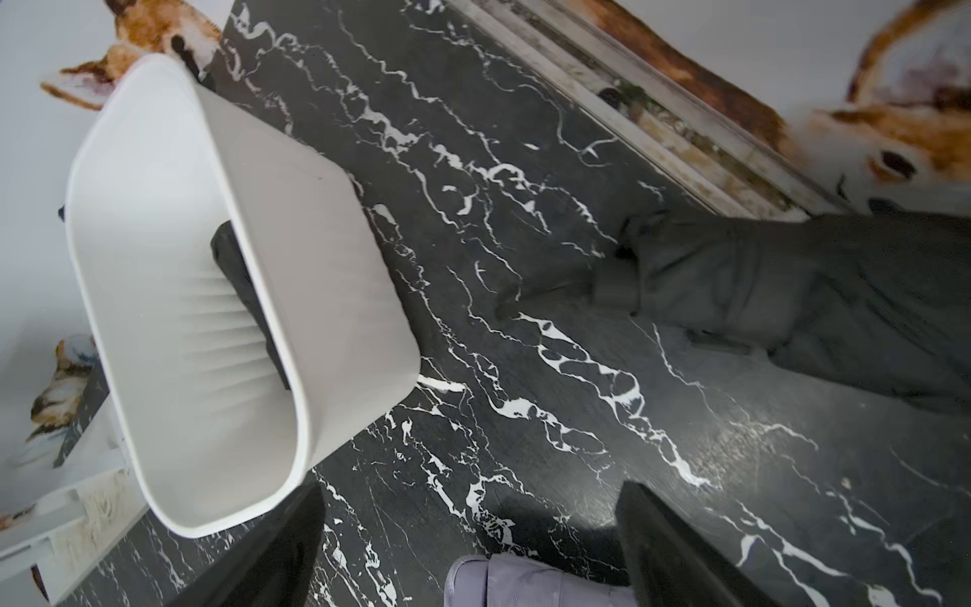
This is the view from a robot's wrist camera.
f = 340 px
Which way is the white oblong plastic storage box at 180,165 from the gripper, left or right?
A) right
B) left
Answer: B
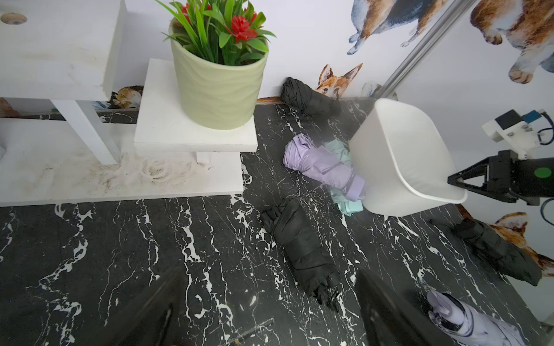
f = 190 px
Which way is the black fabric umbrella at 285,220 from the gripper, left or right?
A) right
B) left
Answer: A
